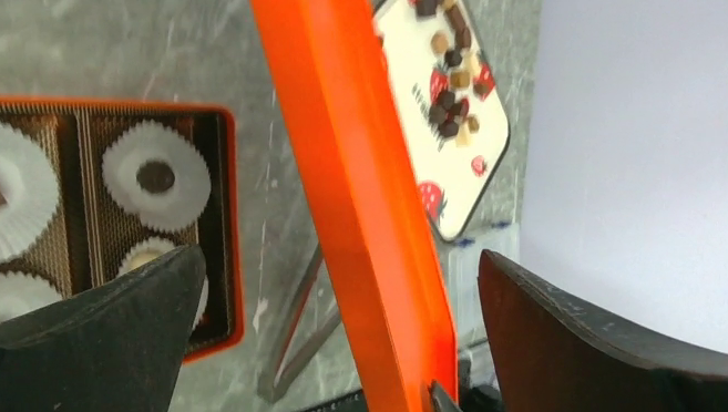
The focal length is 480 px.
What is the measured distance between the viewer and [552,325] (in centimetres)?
9.3

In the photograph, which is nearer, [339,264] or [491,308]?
[491,308]

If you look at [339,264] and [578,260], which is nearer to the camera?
[339,264]

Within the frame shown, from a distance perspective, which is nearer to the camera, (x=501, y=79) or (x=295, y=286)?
(x=295, y=286)

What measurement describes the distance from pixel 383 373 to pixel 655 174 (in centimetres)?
76.2

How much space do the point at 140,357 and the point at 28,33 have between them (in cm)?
31.6

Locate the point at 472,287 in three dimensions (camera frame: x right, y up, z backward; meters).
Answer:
(0.164, -0.123, -0.725)

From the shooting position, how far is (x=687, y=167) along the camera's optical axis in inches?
29.77

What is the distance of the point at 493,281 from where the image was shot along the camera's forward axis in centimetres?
13.2

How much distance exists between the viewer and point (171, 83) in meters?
0.396

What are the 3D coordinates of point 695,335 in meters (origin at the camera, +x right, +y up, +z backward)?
(0.517, -0.201, -0.746)

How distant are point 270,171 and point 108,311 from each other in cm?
39.4

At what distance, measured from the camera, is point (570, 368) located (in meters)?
0.085

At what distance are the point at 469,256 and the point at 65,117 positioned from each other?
54.2 centimetres

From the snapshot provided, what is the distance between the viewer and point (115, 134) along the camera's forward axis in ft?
1.136

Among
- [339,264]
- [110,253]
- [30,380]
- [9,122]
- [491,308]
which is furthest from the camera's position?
[110,253]

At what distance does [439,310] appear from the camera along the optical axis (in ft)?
1.074

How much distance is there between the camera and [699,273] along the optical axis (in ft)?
2.440

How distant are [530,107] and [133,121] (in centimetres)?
75.6

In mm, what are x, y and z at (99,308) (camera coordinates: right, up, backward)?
(-52, -20, -92)

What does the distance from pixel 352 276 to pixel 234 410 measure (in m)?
0.357

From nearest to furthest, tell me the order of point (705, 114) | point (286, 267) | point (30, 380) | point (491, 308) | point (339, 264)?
point (30, 380) → point (491, 308) → point (339, 264) → point (286, 267) → point (705, 114)

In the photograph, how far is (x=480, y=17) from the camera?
0.743 m
